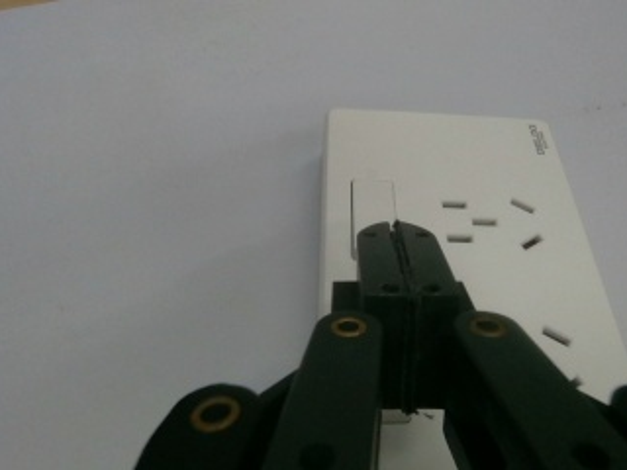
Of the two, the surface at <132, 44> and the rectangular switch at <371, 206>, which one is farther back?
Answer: the surface at <132, 44>
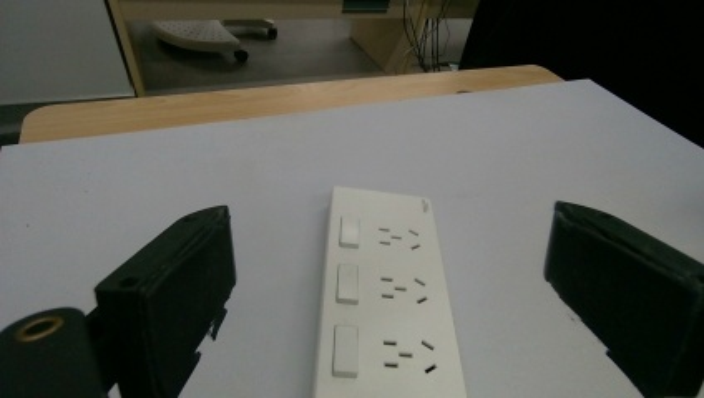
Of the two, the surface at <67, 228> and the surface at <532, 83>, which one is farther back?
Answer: the surface at <532, 83>
